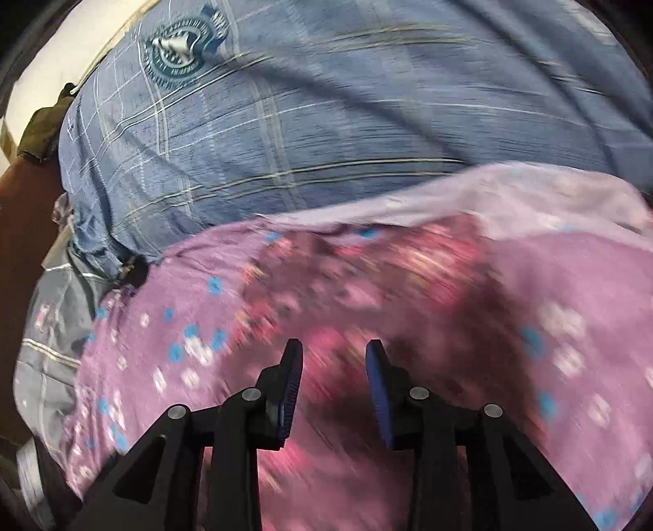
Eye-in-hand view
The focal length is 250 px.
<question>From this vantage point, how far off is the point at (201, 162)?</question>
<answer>It's roughly 29.0 cm from the lens.</answer>
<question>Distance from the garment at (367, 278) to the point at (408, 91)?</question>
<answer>~19.5 cm</answer>
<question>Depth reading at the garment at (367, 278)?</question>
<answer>Close to 19.0 cm.</answer>
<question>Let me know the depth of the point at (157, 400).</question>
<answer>19.5 cm or so.</answer>
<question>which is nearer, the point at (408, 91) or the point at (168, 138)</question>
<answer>the point at (408, 91)</answer>
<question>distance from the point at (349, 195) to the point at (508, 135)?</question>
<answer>Estimated: 20.0 cm.</answer>
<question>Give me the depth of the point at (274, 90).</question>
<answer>Roughly 23.0 cm from the viewpoint.</answer>
